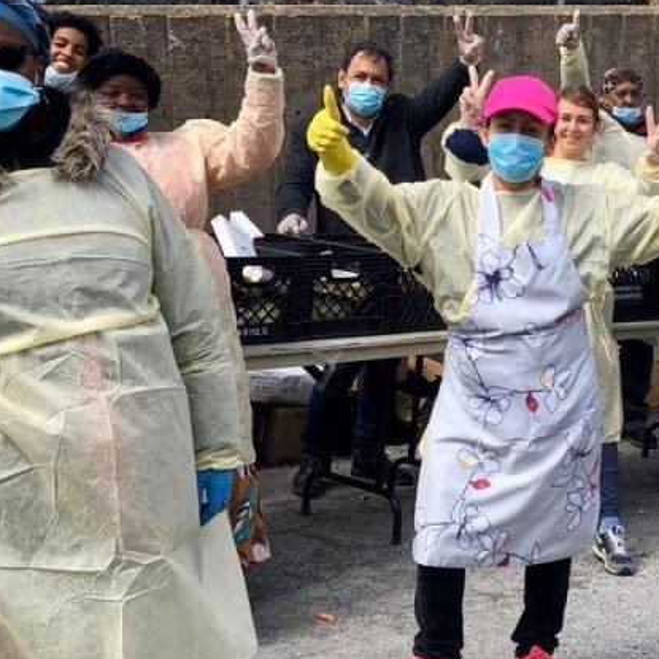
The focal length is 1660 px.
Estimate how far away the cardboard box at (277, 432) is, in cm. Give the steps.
Edges: (280, 404), (280, 466)
True size ~ 29.3 cm
Size in pixels = 466 - 404 = 62 px
Distance from the camera = focal length * true size / size in pixels = 1660 * 29.3 / 62 = 784.5 cm
